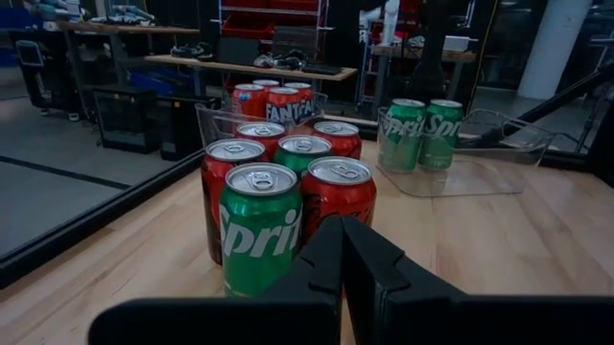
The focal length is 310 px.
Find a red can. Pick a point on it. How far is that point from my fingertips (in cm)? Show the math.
Where the fingertips would meet: at (338, 229), depth ≈ 11.0 cm
Red can: at (340, 132), depth ≈ 36.5 cm
Ahead = object depth − fingertip depth = 36.5 − 11.0 = 25.5 cm
Right of the fingertips ≈ 2.6 cm
Down from the fingertips ≈ -6.9 cm
Straight-line distance = √(ahead² + right² + down²) = √(25.5² + 2.6² + (-6.9)²) = 26.5 cm
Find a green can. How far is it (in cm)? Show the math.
Position in the image: (444, 111)
Edge pixels: (435, 169), (447, 101)
Apparent span = √((447 − 435)² + (169 − 101)²) = 69 px
Real span ≈ 12.3 cm
Distance from the camera = focal length × real span ÷ apparent span = 310 × 12.3 ÷ 69 = 55.3 cm
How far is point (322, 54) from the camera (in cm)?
355.3
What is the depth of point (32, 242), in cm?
31.0
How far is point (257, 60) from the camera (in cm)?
278.5
